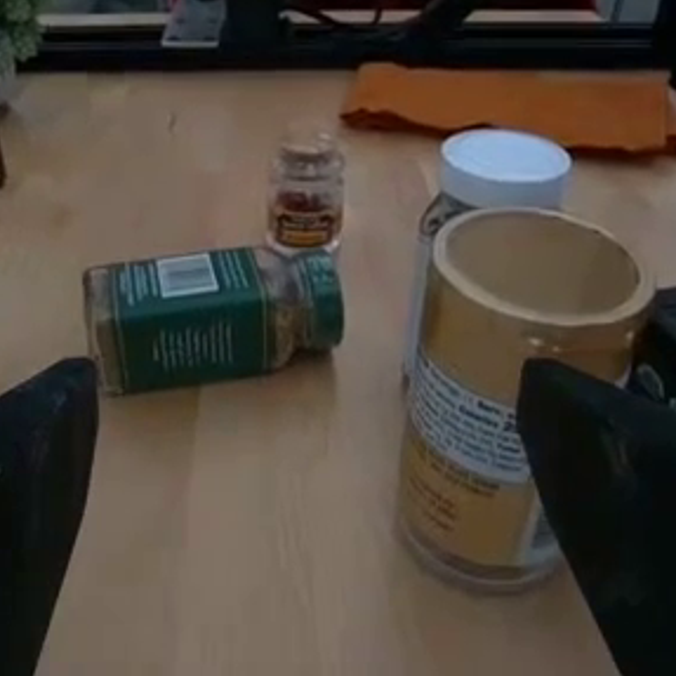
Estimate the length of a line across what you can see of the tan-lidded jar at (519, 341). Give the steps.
Actual size ≈ 11.8 cm
Edges: (442, 574), (562, 214)
Apparent size = √((562 − 442)² + (574 − 214)²) = 379 px
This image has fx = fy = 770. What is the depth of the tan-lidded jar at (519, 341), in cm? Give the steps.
Distance from the camera = focal length × actual size ÷ apparent size = 770 × 11.8 ÷ 379 = 24.0 cm
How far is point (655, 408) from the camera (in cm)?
8.8
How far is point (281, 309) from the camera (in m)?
0.32
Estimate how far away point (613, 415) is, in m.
0.09
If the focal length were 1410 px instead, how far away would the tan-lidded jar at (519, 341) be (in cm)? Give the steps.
Distance from the camera = focal length × actual size ÷ apparent size = 1410 × 11.8 ÷ 379 = 43.9 cm
